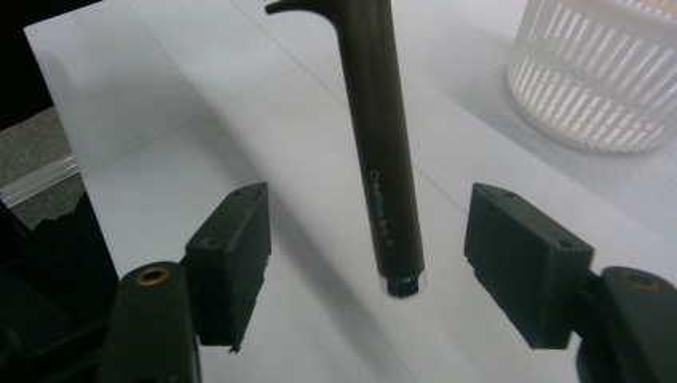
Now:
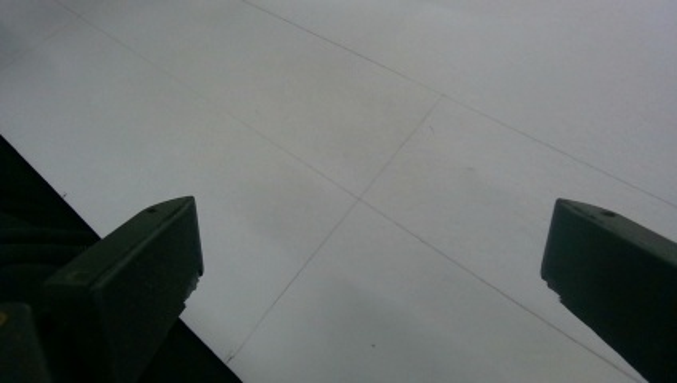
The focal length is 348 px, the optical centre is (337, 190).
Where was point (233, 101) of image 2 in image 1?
[356, 276]
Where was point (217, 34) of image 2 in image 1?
[349, 175]
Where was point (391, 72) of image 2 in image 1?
hidden
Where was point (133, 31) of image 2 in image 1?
[259, 144]
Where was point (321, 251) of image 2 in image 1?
out of view
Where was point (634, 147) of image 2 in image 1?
out of view
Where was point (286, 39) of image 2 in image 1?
[427, 205]
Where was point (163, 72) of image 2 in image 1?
[282, 209]
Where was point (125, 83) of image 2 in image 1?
hidden
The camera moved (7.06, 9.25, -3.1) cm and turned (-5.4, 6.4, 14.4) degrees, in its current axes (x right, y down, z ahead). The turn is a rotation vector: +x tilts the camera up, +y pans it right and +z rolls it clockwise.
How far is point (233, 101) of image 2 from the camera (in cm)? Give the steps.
Match in image 1: (356, 276)
Lens distortion: small
Without the rotation = (356, 276) rotated by (5.4, -6.4, -14.4) degrees = (334, 240)
Disparity in y = 240 - 101 = 139 px
Pixels from centre = 240 - 190 = 50 px
Depth = (focal length × move down - pixels from centre × move ahead) / disparity = (348 × 9.25 - 50 × (-3.1)) / 139 = (3219 - (-155)) / 139 = 3374 / 139 = 24.3 cm
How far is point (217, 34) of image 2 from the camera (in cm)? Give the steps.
Match in image 1: (349, 175)
Lens distortion: small
Without the rotation = (349, 175) rotated by (5.4, -6.4, -14.4) degrees = (302, 144)
Disparity in y = 144 - 34 = 110 px
Pixels from centre = 144 - 190 = -46 px
Depth = (focal length × move down - pixels from centre × move ahead) / disparity = (348 × 9.25 - (-46) × (-3.1)) / 110 = (3219 - 142.6) / 110 = 3076.4 / 110 = 28.0 cm
